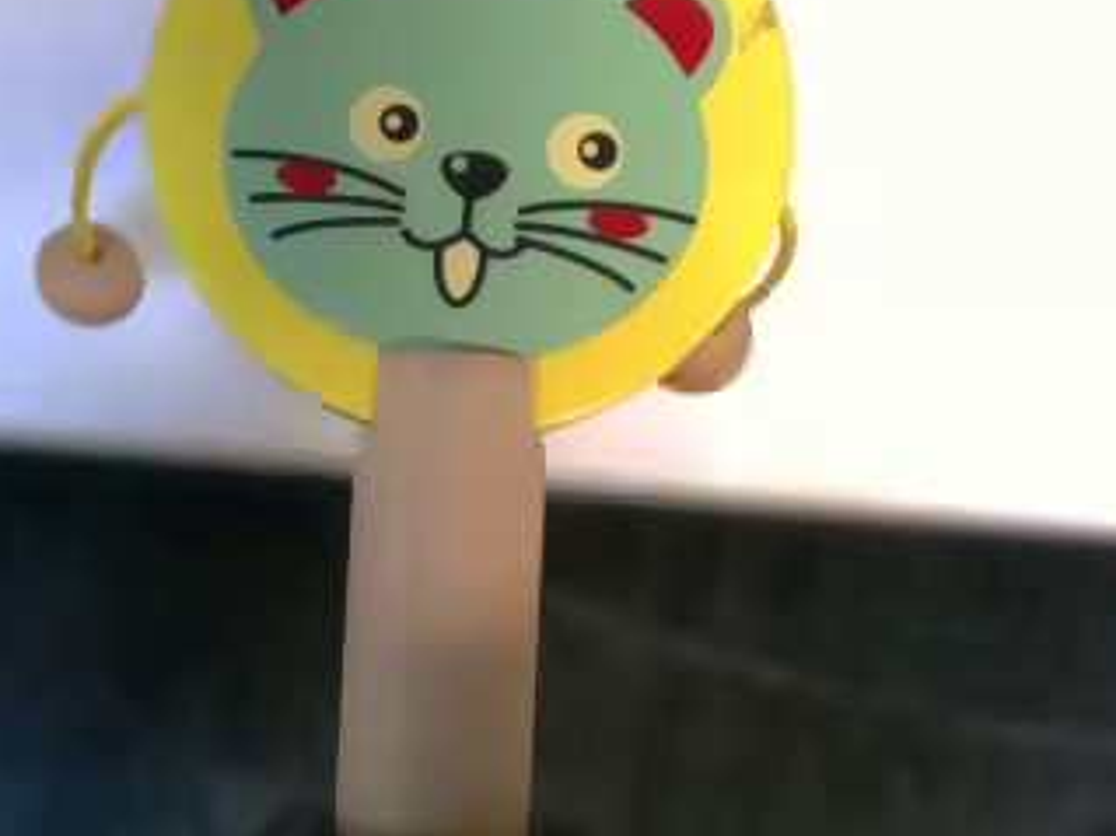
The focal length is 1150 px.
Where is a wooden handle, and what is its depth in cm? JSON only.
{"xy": [446, 543], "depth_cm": 8.8}
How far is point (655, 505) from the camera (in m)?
0.264
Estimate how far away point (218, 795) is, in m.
0.233
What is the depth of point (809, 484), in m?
0.172
